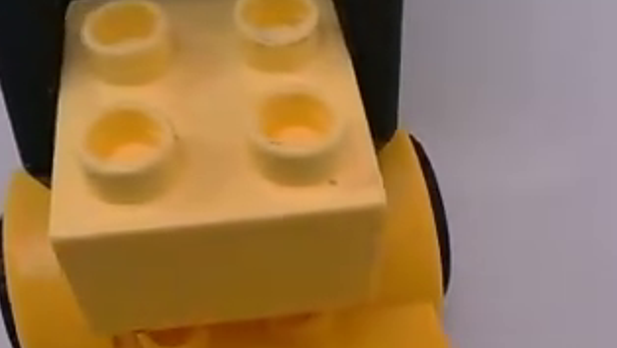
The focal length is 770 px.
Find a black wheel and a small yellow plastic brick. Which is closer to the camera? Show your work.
Black wheel: pixel (429, 174), depth: about 10.7 cm
Small yellow plastic brick: pixel (219, 197), depth: about 7.4 cm
Depths: 7.4 < 10.7
Answer: small yellow plastic brick
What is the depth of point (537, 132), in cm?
14.8
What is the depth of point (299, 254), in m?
0.08
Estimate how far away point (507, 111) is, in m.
0.15
